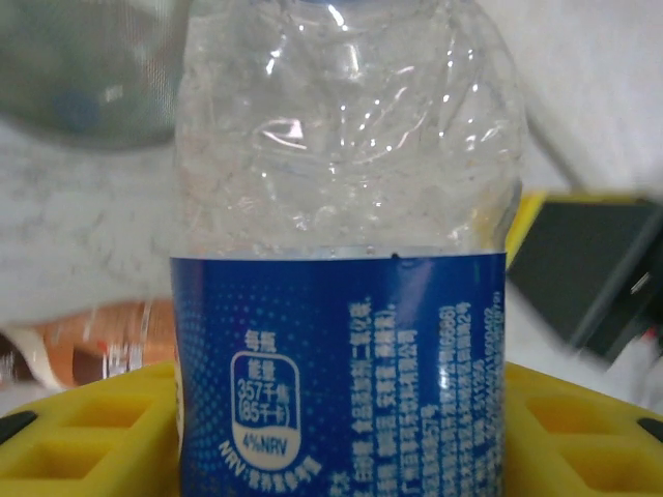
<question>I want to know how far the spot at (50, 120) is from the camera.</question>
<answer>295 mm.</answer>
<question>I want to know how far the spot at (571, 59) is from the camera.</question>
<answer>539 mm.</answer>
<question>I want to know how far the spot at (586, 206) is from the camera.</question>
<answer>135 mm.</answer>
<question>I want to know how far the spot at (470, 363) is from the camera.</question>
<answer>56 mm.</answer>
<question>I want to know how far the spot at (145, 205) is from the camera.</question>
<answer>324 mm.</answer>
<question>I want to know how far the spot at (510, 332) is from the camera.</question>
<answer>390 mm.</answer>
